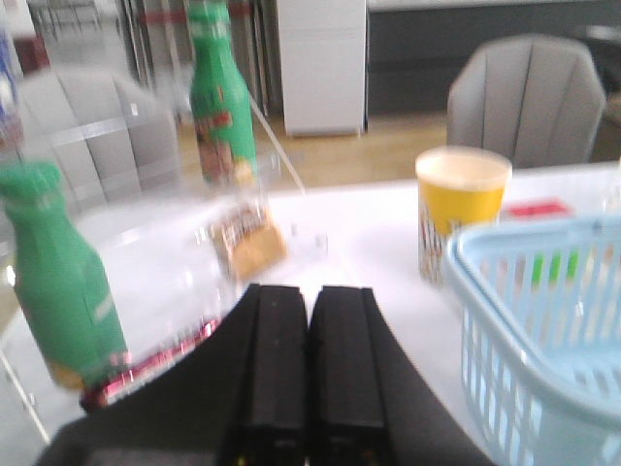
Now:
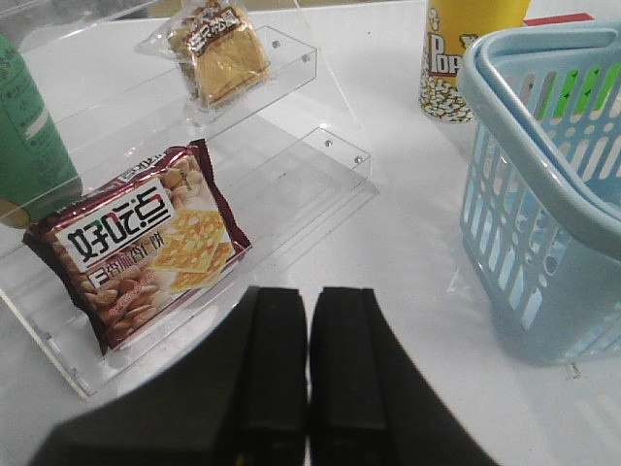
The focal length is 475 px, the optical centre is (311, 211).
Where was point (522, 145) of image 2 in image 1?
[492, 322]
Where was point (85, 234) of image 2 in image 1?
hidden
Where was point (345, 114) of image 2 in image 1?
[354, 282]
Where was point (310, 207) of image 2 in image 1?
hidden
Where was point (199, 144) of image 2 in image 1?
hidden
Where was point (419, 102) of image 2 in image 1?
[419, 269]
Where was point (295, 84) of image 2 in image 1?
[309, 261]
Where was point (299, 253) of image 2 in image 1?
hidden
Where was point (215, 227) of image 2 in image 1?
hidden
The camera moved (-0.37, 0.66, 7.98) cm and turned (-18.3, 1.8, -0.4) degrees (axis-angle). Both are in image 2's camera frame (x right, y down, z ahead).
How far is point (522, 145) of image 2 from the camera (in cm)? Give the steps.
Same point in image 1: (492, 322)
Lens distortion: small
Without the rotation = (492, 322) rotated by (18.3, -1.8, 0.4) degrees = (471, 169)
Parallax in x = 471 − 522 = -51 px
Pixels from centre = 471 − 311 = 160 px
Depth = (focal length × move right − pixels from centre × move ahead) / parallax = (475 × (-0.37) − 160 × 7.98) / (-51) = (-175.75 − 1276.8) / (-51) = -1452.55 / (-51) = 28.5 cm
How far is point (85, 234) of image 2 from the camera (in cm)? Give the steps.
Same point in image 1: hidden, so can't triangulate
Estimated depth ≈ 33.2 cm
